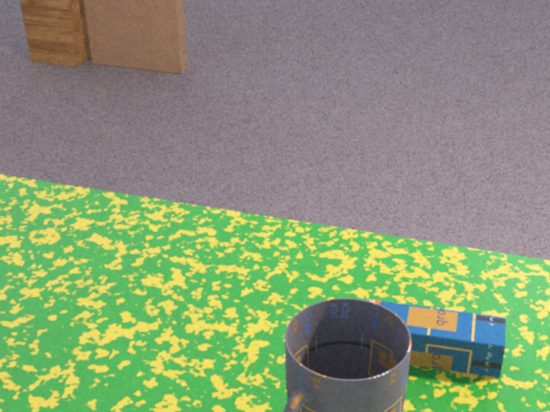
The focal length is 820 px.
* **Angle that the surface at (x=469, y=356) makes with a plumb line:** 0 deg
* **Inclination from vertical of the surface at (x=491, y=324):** 90 deg
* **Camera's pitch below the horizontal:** 31 deg
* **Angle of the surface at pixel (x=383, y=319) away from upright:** 0 deg
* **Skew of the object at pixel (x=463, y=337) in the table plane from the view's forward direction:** 75 deg
